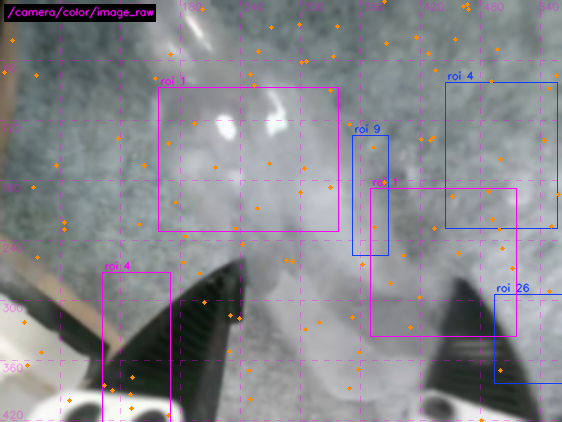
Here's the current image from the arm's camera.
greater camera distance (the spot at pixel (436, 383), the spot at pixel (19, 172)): spot at pixel (19, 172)
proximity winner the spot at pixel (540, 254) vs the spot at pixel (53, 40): spot at pixel (53, 40)
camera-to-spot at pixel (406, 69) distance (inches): 4.2
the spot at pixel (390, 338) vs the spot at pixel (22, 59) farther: spot at pixel (390, 338)
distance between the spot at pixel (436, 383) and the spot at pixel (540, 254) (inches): 2.9
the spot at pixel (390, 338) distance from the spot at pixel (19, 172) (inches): 5.5
